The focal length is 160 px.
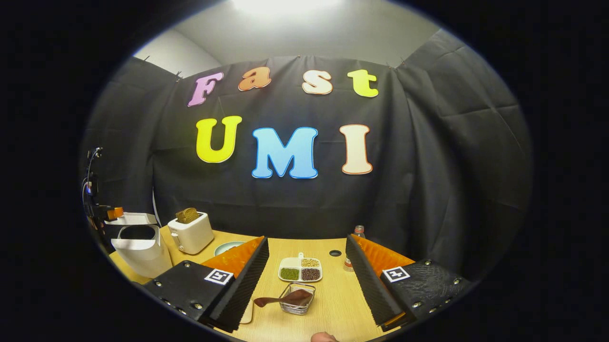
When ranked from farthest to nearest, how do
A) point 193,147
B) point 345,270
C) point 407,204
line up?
point 193,147
point 407,204
point 345,270

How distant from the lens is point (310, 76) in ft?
2.676

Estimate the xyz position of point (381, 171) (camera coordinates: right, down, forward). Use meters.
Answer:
(0.409, -0.011, 0.752)

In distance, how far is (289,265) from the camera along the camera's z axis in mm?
470

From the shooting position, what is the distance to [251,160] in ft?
2.567

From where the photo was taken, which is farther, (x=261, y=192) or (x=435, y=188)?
(x=261, y=192)

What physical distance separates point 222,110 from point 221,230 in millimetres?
851

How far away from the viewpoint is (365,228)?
0.756 metres

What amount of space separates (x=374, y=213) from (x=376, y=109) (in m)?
0.690

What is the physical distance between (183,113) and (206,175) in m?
0.572

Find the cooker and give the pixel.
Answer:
(140, 249)

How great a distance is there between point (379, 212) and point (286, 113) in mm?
798

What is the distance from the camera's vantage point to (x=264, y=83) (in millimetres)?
796

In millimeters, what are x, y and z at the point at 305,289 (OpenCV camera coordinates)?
(1, 402, 340)

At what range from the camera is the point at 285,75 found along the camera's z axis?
2.664 feet

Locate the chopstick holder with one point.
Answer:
(297,304)

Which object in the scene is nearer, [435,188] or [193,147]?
[435,188]

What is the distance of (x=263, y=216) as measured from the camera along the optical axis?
2.549ft

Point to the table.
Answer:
[333, 304]

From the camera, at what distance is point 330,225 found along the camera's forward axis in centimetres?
75.9
